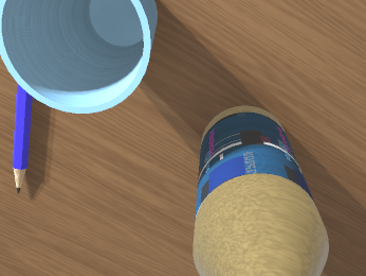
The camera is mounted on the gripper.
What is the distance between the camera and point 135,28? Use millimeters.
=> 294 mm.
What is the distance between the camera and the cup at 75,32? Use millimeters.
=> 269 mm.
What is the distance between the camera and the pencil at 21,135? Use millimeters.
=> 319 mm.
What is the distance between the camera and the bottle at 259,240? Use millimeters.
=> 175 mm.
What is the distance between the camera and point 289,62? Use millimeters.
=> 298 mm.
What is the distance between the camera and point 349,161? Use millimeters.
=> 321 mm.
